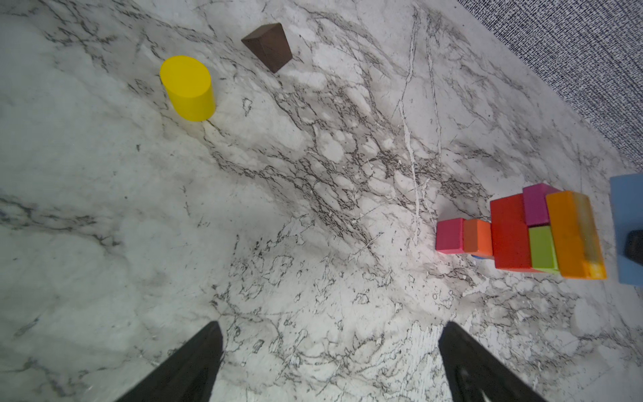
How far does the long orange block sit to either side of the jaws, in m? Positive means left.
-0.170
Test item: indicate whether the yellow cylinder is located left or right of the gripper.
left
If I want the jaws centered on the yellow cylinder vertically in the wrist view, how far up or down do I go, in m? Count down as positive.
-0.086
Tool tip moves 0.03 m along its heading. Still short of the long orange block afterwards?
Yes
